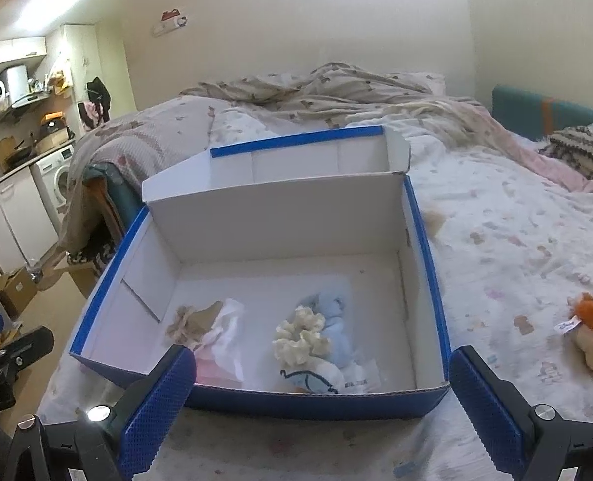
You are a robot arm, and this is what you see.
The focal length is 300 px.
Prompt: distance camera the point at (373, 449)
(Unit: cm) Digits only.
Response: 21.6

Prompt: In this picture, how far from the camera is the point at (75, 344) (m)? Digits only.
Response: 0.236

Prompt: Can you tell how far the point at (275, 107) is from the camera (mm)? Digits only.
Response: 1513

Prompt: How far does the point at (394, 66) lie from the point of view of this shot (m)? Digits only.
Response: 1.486

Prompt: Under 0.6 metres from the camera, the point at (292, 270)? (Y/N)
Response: Y.

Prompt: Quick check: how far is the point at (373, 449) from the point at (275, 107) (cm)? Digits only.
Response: 158.7

